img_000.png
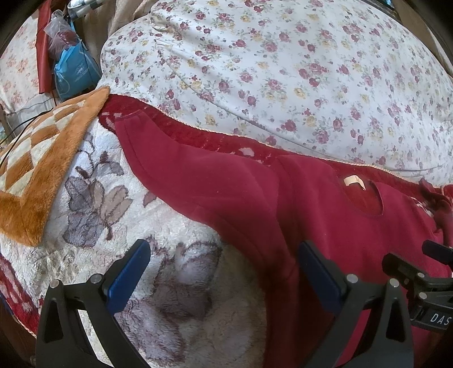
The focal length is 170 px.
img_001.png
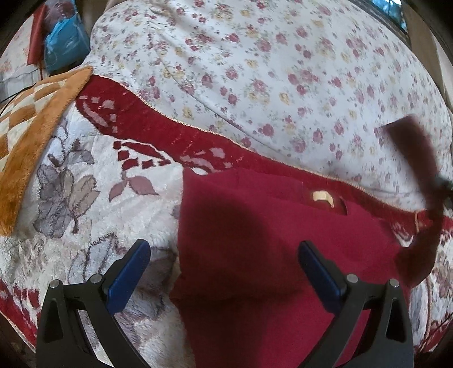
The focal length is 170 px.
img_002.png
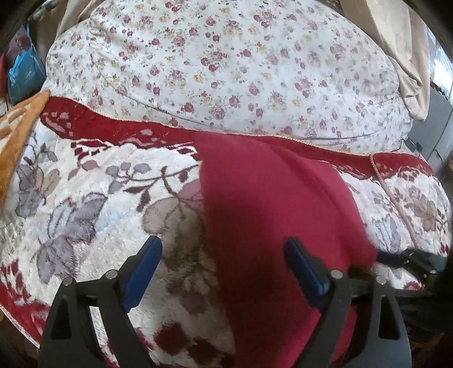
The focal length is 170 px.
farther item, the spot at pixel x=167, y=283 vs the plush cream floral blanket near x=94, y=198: The plush cream floral blanket near x=94, y=198
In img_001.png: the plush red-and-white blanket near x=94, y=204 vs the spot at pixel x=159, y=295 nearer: The spot at pixel x=159, y=295
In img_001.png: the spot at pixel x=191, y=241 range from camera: 5.9 inches
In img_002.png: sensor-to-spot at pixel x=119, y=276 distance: 2.6 inches
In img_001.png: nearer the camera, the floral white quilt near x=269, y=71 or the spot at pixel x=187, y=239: The spot at pixel x=187, y=239
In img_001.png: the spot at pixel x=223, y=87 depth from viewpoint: 12.5 inches
